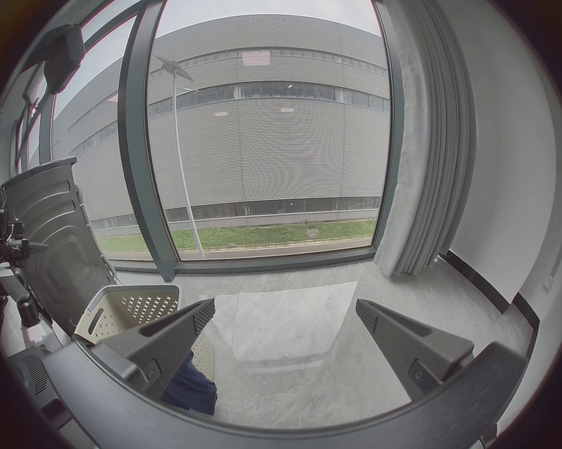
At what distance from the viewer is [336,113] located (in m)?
0.674

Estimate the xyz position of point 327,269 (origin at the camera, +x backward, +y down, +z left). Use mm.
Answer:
(-933, 291, -298)

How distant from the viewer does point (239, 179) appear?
773 mm

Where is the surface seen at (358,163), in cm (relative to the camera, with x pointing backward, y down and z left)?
(-80.2, -35.6, -45.3)

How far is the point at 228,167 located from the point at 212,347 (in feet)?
2.741

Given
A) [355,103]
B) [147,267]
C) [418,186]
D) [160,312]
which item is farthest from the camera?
[147,267]

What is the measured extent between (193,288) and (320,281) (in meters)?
0.760

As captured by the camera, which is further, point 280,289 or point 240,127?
point 280,289

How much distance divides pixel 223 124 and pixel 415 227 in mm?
1121

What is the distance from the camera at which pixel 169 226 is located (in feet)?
2.730

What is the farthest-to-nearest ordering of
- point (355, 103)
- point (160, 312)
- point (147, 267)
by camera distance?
point (147, 267) > point (355, 103) > point (160, 312)

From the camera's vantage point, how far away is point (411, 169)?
571mm

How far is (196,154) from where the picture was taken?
68.7 cm

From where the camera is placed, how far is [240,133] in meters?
0.675

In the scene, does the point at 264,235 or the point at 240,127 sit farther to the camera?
the point at 264,235

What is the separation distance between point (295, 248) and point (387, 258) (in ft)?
1.889

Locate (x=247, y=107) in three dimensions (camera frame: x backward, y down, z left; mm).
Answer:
(-624, -576, 165)

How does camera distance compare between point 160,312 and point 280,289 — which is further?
point 280,289

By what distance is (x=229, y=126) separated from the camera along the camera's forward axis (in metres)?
0.653

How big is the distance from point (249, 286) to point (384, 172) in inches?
42.90

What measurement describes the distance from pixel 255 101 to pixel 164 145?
0.537 m

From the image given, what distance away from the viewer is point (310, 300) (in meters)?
0.726

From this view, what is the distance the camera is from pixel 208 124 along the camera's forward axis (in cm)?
63.3
